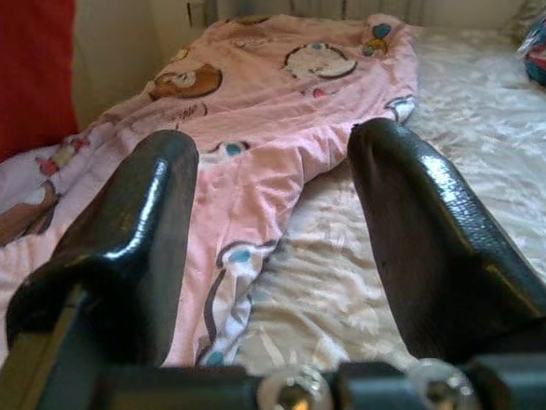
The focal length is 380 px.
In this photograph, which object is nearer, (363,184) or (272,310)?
(363,184)

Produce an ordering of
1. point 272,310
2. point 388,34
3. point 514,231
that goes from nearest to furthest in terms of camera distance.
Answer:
point 272,310 < point 514,231 < point 388,34

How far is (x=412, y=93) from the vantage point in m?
0.82

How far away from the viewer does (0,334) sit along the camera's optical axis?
388 mm

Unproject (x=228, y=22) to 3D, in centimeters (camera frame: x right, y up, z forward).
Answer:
(-14.0, 56.9, 116.2)

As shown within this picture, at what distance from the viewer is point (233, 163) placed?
60.5 centimetres

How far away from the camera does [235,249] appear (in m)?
0.47

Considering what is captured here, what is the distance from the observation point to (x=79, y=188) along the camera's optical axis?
598 mm

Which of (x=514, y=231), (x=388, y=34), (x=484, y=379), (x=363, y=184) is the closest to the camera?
(x=484, y=379)

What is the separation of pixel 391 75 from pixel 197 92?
0.46 meters

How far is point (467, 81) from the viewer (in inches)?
37.08

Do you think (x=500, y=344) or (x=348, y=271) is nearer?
(x=500, y=344)

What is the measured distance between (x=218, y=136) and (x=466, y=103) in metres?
0.57

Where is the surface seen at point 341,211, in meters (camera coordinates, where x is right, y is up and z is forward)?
(0.106, -0.009, 0.588)

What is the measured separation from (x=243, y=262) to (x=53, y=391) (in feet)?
1.32

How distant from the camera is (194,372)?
0.171 ft

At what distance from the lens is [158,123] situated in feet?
2.50

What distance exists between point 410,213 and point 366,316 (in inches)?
16.40

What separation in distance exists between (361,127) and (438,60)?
112.3 centimetres

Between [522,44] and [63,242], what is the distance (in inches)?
48.96

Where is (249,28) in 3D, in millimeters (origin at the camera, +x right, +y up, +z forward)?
(-73, 532, 1122)

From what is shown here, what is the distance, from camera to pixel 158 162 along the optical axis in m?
0.07
